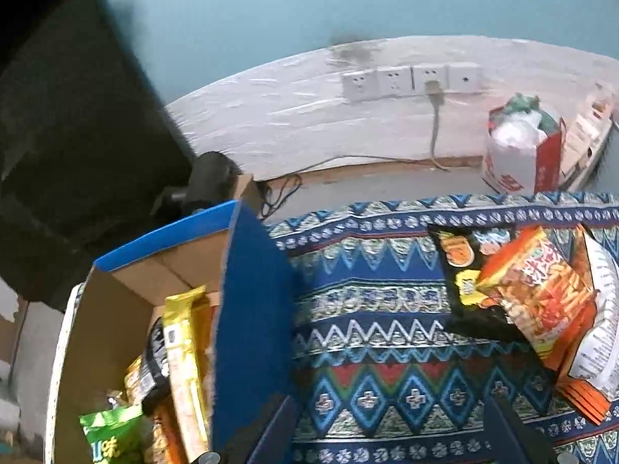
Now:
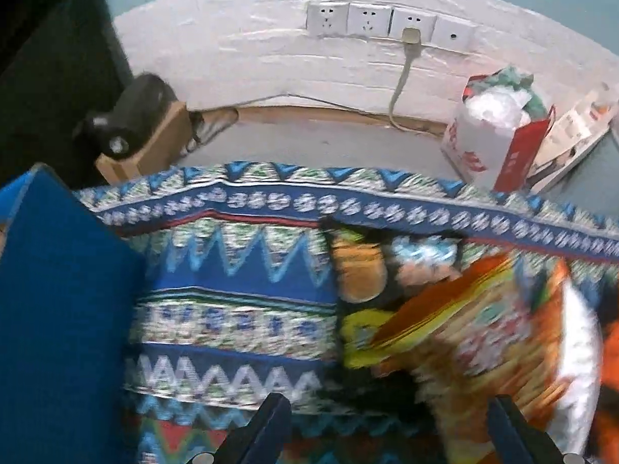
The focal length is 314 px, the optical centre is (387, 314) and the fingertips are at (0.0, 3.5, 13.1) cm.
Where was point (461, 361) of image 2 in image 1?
[527, 280]
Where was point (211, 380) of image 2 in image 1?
[373, 331]
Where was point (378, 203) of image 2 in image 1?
[456, 216]
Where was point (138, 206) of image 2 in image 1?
[284, 239]
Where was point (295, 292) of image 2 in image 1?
[418, 275]
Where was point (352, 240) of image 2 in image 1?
[448, 236]
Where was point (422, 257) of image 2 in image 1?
[491, 239]
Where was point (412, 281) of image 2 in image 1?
[488, 252]
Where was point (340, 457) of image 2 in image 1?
[464, 373]
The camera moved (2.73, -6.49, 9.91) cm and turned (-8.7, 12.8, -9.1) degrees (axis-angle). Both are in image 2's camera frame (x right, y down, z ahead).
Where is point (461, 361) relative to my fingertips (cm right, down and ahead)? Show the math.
Same point in image 1: (527, 280)
Lens distortion: small
Corrected for the turn = (527, 280) rotated by (8.7, -12.8, 9.1) degrees = (459, 251)
Parallax in y = 251 - 361 = -110 px
Pixels from centre = 251 - 314 = -63 px
Depth = (focal length · move down - pixels from centre · move ahead) / parallax = (314 · (-6.49) - (-63) · 9.91) / (-110) = (-2037.86 - (-624.33)) / (-110) = -1413.53 / (-110) = 12.9 cm
Right of the camera = (x - centre x) · depth / focal length = (461 - 387) · 12.9 / 314 = 3.0 cm
Down from the camera = (y - centre y) · depth / focal length = (361 - 314) · 12.9 / 314 = 1.9 cm
Offset = (right, down, depth) - fingertips = (3.0, 1.9, 12.9) - (0.0, 3.5, 13.1) = (3.0, -1.6, -0.2) cm
Would closing now pinch that exact spot? maybe
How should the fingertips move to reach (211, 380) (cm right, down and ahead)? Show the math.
Same point in image 1: (373, 331)
Lens distortion: too large to triangulate
Estimated depth ≈ 14.5 cm
Right of the camera ≈ -9.4 cm
Down from the camera ≈ 3.5 cm
Offset = (right, down, depth) - fingertips = (-9.4, 3.5, 14.5) - (0.0, 3.5, 13.1) = (-9.4, 0.0, 1.4) cm
Would closing now pinch that exact spot? no
